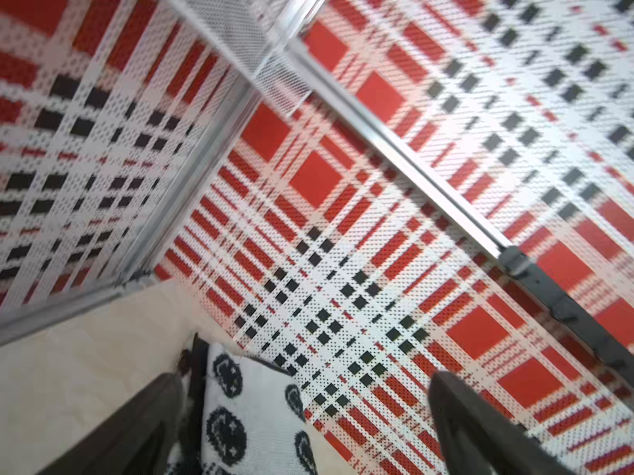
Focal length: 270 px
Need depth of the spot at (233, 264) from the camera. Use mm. 518 millimetres
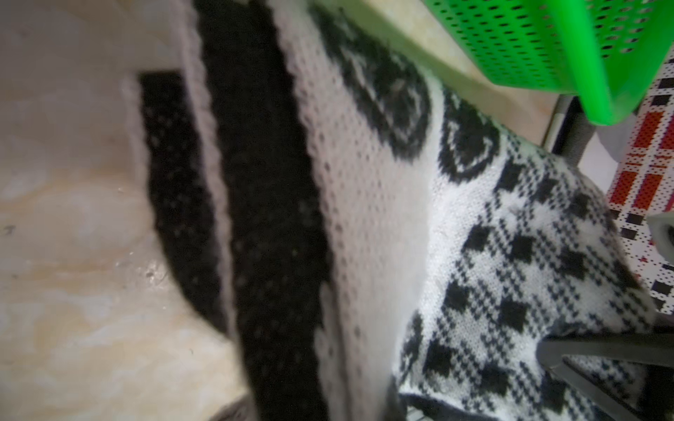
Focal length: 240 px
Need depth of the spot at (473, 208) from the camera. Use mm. 158 millimetres
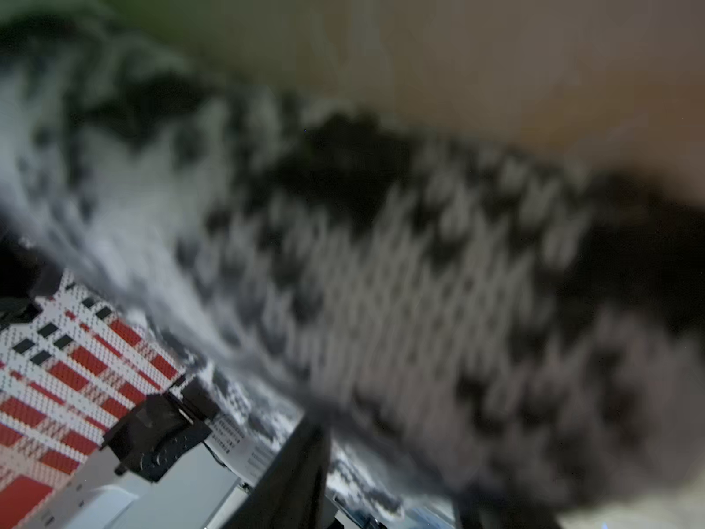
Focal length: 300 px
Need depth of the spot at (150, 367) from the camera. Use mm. 723 millimetres
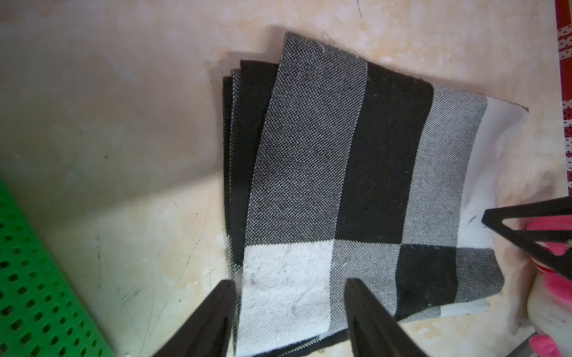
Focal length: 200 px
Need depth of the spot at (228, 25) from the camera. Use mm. 160 millimetres
